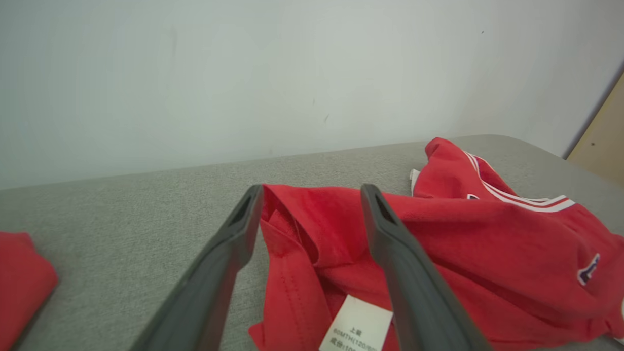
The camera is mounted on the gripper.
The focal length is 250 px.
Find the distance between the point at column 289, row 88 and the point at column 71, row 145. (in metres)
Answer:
roughly 0.360 metres
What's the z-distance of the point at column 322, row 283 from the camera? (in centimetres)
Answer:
I'd estimate 14.1 centimetres.
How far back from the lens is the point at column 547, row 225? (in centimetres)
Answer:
That's 13.8 centimetres.
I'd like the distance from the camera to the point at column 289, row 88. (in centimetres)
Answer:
Roughly 44.7 centimetres.
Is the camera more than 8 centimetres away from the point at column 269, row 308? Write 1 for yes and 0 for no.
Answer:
1
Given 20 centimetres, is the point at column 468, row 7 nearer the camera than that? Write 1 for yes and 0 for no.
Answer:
0
